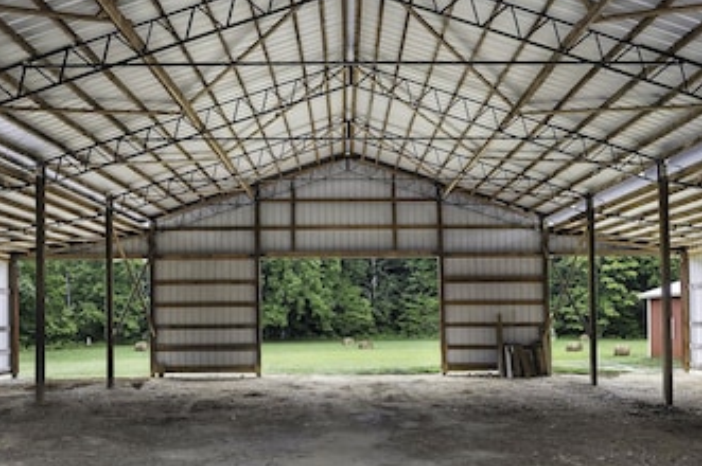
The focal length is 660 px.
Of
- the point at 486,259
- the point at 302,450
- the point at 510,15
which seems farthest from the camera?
the point at 486,259

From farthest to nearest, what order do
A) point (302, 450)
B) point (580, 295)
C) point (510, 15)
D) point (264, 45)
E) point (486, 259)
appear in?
point (580, 295) > point (486, 259) > point (264, 45) > point (510, 15) > point (302, 450)

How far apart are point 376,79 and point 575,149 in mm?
5130

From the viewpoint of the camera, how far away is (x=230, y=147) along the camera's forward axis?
1854cm

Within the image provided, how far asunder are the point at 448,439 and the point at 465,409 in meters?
3.48

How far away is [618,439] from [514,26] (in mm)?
7127

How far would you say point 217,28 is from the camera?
11.2 metres

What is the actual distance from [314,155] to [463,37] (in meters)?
9.85

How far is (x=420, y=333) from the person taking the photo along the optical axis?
153 ft

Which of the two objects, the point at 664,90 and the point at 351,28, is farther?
the point at 351,28

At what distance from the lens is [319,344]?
1616 inches

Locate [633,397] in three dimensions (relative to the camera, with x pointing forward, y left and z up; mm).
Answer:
(15261, -6723, -3940)

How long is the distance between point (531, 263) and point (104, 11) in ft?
54.5

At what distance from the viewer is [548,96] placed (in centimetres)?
1375

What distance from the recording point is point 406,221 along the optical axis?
22337 mm

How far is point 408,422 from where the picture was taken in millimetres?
11771

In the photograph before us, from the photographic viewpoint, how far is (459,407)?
13.8 m

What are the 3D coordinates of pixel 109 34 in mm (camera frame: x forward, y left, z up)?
(10888, 3827, 3078)

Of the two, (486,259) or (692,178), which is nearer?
(692,178)

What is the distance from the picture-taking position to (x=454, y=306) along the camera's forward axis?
867 inches

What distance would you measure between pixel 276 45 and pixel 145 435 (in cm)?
833

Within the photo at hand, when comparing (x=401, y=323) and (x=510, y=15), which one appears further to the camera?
(x=401, y=323)

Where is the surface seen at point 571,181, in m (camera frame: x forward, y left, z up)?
(18.71, -6.18, 1.37)
